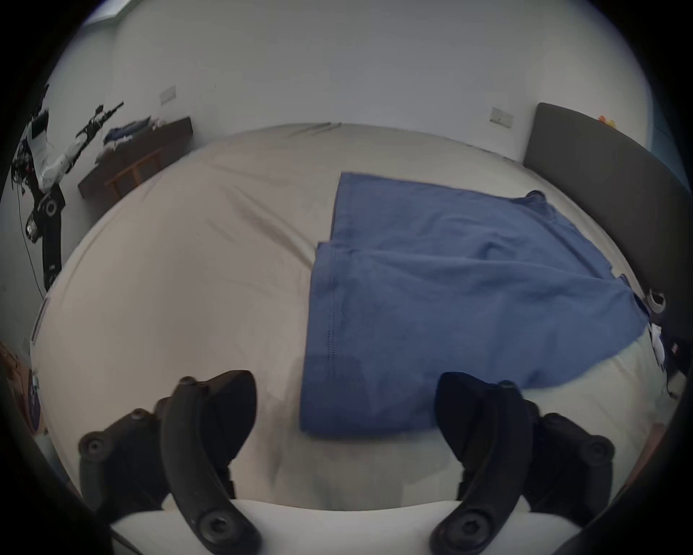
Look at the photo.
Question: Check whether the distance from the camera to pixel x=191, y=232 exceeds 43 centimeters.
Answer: No.

